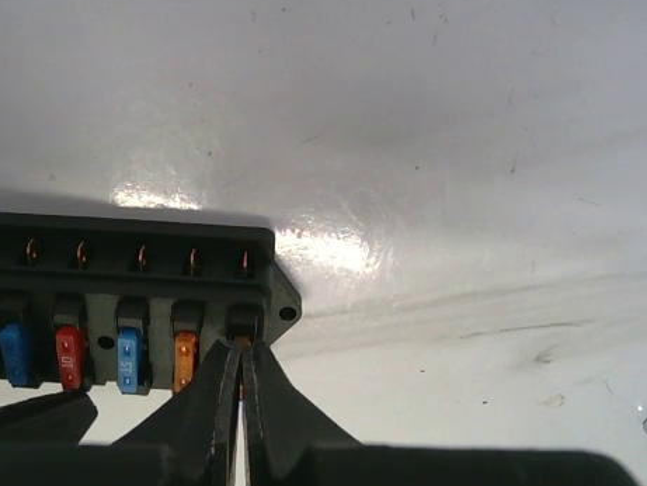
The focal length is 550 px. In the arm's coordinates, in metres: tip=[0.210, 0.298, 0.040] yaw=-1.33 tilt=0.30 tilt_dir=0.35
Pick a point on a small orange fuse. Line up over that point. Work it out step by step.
Small orange fuse: pixel (185, 339)
Spot straight below the gripper: (232, 332)
Error right in the image ≈ -0.012 m
Error up in the image ≈ 0.001 m
Image right, in the arm's axes = (cos(yaw), sin(yaw)) = (cos(-1.33), sin(-1.33)) = (0.238, -0.971)
Image up, in the arm's axes = (-sin(yaw), cos(yaw)) = (0.971, 0.238)
Move = error right × image right + error up × image up = -0.012 × (0.238, -0.971) + 0.001 × (0.971, 0.238) = (-0.002, 0.012) m
New position = tip + move = (0.210, 0.298) + (-0.002, 0.012) = (0.208, 0.310) m
Length of the move = √((-0.002)² + 0.012²) = 0.012 m
Lined up before moving (within 0.02 m)? 0.012 < 0.02, so yes
